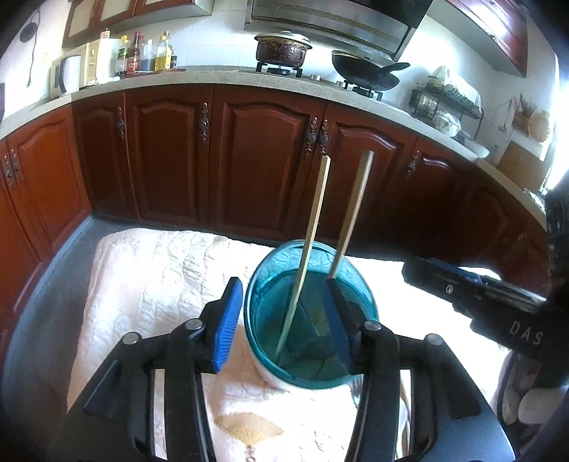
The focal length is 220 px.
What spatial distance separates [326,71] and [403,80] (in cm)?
49.3

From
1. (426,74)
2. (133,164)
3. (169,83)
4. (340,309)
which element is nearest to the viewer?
(340,309)

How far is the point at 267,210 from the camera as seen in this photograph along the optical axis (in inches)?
37.84

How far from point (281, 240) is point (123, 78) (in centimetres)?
114.9

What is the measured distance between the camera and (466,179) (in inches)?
30.19

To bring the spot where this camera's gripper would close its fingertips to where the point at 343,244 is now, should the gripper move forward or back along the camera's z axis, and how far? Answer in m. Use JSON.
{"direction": "forward", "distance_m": 0.060}

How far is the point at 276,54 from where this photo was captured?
2.202ft

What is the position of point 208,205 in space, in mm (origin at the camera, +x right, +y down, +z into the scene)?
(-327, -122, 947)

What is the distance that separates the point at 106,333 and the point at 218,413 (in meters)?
0.17

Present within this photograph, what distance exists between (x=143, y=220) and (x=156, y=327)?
0.99 m

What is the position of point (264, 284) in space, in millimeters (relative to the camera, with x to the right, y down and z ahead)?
(-14, 44, 184)

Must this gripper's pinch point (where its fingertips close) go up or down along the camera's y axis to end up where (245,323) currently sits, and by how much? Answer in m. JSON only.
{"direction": "down", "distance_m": 0.031}

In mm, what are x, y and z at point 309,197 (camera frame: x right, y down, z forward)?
(117, -148, 911)

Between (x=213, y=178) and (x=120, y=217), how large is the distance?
25.60 inches

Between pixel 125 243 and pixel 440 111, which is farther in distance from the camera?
pixel 440 111

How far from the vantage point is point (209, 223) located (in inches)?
39.99

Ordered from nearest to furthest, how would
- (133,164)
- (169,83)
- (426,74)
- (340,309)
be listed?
(340,309) → (169,83) → (133,164) → (426,74)

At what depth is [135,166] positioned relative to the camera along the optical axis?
80.1cm

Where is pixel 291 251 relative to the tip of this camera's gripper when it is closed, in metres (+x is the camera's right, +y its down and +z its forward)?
(0.009, -0.019, 0.059)

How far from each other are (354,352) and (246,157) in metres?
0.82

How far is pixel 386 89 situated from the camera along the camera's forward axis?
0.77m

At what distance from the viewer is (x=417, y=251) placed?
1.11 meters

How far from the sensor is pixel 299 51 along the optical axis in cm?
67.6

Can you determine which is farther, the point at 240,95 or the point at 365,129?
the point at 365,129

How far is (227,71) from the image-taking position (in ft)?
1.89

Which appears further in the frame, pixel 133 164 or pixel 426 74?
pixel 426 74

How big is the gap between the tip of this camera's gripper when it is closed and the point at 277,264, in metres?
0.06
